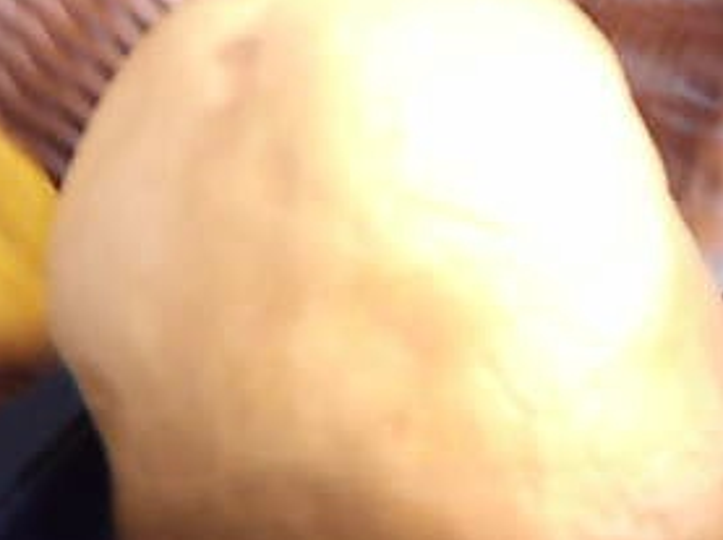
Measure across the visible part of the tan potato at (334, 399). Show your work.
Real size ≈ 5.3 cm
Opposite edges: (109, 465), (718, 287)
Size in the image = sqrt((718 - 109)^2 + (465 - 287)^2) = 634 px
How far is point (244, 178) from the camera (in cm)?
8.9
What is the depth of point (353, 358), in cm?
8.5
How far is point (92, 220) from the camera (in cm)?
9.8
